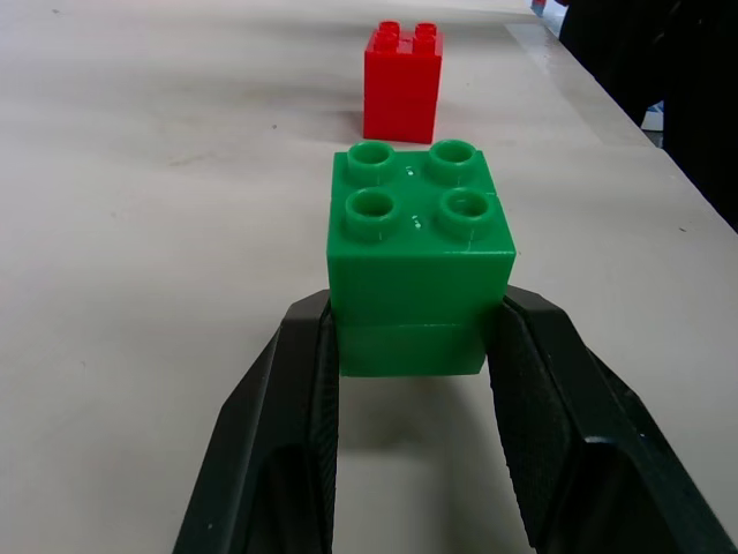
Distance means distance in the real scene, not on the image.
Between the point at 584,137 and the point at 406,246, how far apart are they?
16.1 centimetres

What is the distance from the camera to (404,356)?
0.315 feet

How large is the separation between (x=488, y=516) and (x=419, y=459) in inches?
0.62

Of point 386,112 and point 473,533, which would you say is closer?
point 473,533

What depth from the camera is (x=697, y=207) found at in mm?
163

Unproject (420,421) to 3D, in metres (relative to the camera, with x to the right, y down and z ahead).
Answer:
(0.010, 0.030, 0.093)

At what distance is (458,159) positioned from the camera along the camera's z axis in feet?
0.31

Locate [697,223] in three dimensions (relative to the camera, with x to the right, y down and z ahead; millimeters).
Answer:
(114, -19, 156)

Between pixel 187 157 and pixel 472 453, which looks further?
pixel 187 157

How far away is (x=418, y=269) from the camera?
7.7 centimetres

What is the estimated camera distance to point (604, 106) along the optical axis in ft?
0.74

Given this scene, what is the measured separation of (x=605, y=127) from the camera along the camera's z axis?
208 millimetres

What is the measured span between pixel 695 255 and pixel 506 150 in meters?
0.08

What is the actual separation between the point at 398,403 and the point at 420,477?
0.01 meters

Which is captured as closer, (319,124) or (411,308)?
(411,308)

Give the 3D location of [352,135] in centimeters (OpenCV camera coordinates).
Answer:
(-0.7, -6.1, 19.5)

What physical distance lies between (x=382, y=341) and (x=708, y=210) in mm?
144

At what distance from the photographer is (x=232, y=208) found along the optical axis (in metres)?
0.16

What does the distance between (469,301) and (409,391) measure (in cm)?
2.6

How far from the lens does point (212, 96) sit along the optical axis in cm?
22.2

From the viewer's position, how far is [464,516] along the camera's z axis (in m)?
0.08
